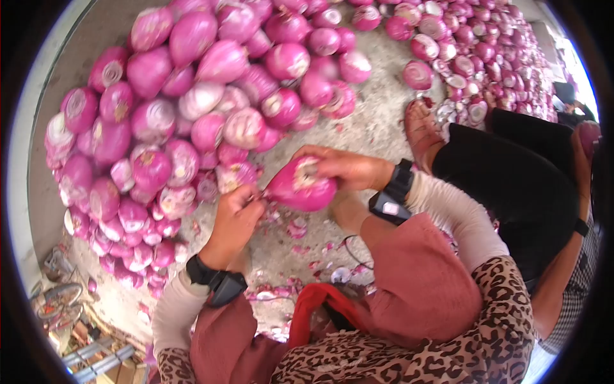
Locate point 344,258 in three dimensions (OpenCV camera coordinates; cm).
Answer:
(11.6, 22.8, 58.9)

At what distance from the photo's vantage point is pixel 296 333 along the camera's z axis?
0.942 feet

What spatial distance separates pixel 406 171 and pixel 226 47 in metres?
0.328

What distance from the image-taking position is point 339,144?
478 millimetres

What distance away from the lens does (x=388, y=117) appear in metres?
0.476

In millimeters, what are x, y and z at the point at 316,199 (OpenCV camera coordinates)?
(12, 18, 269)

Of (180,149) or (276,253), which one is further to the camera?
(276,253)

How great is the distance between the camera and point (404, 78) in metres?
0.421

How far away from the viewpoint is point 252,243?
53.2 cm

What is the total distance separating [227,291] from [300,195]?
0.175m

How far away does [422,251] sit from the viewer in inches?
7.91

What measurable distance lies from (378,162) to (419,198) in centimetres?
8.8

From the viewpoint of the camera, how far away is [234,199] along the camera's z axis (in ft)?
0.858

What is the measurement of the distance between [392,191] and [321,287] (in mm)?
222

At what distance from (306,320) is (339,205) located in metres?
0.270

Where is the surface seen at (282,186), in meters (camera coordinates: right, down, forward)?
(-0.035, -0.001, 0.269)

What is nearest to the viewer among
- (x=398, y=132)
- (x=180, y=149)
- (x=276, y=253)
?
(x=180, y=149)

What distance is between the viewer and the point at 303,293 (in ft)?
1.209

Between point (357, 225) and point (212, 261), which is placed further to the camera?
point (357, 225)

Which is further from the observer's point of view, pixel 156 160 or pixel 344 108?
pixel 344 108

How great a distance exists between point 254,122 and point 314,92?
129mm

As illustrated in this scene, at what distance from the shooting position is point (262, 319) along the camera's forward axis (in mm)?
643

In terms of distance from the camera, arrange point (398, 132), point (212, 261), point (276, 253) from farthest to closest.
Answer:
point (276, 253)
point (398, 132)
point (212, 261)
